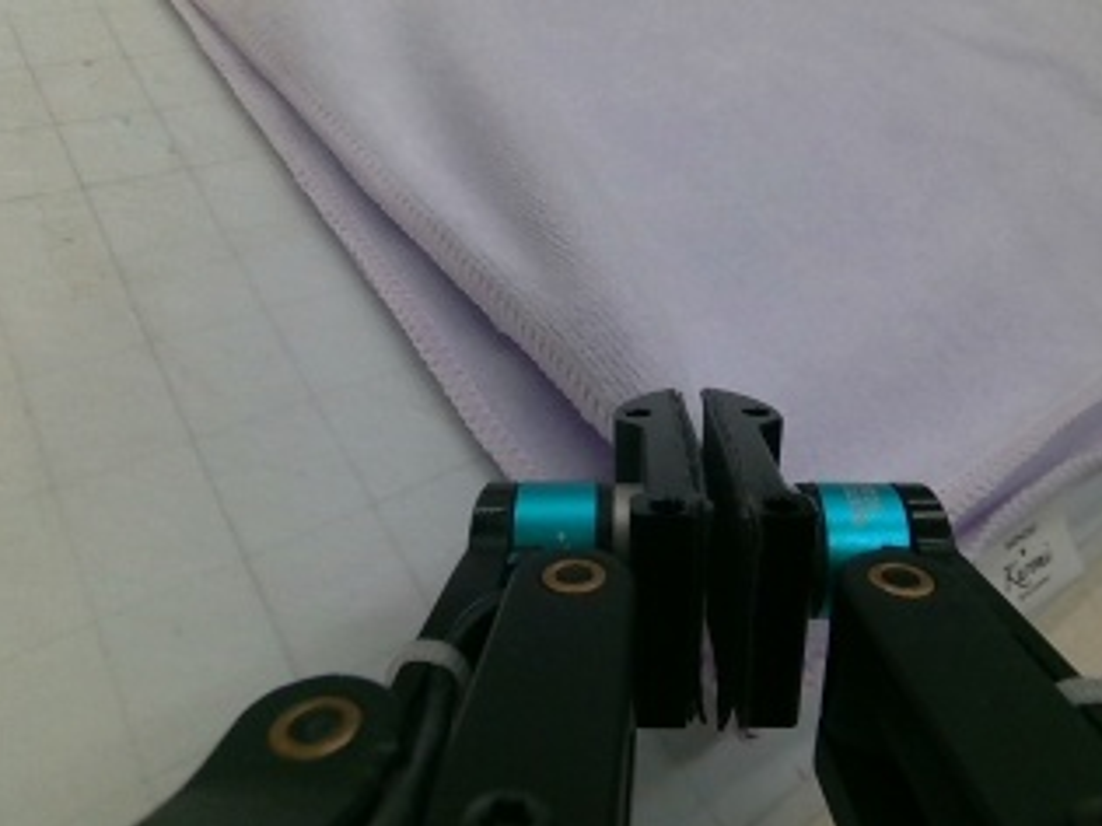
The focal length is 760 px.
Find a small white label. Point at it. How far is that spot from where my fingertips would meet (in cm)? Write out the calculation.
Where the fingertips would meet: pixel (681, 470), depth ~ 11.4 cm
Small white label: pixel (1030, 565), depth ~ 14.2 cm
Ahead = object depth - fingertip depth = 14.2 - 11.4 = 2.8 cm
Right of the fingertips ~ 6.8 cm
Down from the fingertips ~ 2.0 cm
Distance = sqrt(ahead**2 + right**2 + down**2) = sqrt(2.8**2 + 6.8**2 + 2.0**2) = 7.6 cm
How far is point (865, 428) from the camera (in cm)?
15.4
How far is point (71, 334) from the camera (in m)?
0.132
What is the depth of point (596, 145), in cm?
19.4
